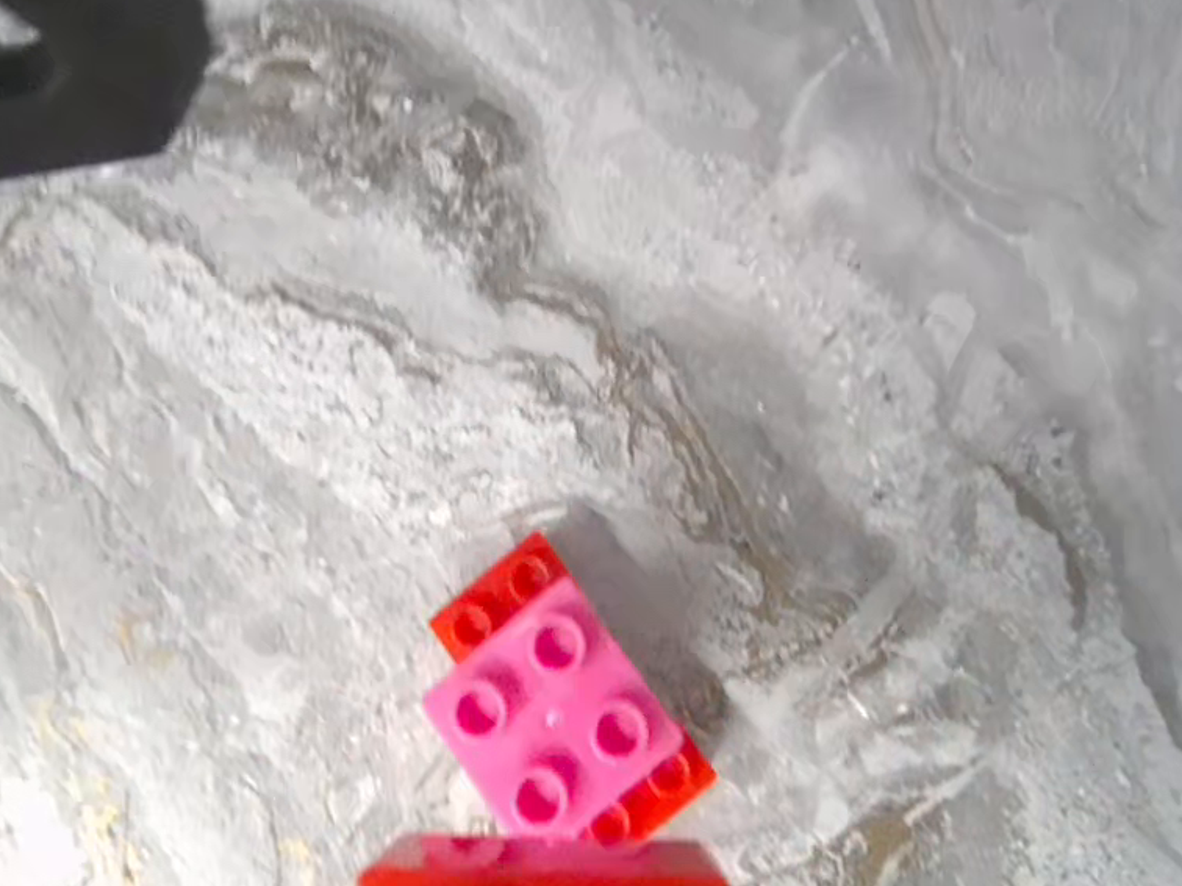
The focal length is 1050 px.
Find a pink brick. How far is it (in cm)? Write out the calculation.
Location: (551, 719)
Edges: (490, 638), (610, 805)
Apparent size = sqrt((610 - 490)^2 + (805 - 638)^2) = 206 px
Physical size: about 3.8 cm
Distance from the camera = focal length * physical size / apparent size = 1050 * 3.8 / 206 = 19.4 cm
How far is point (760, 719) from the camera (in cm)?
24.4
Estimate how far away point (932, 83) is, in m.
0.261
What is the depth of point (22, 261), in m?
0.271
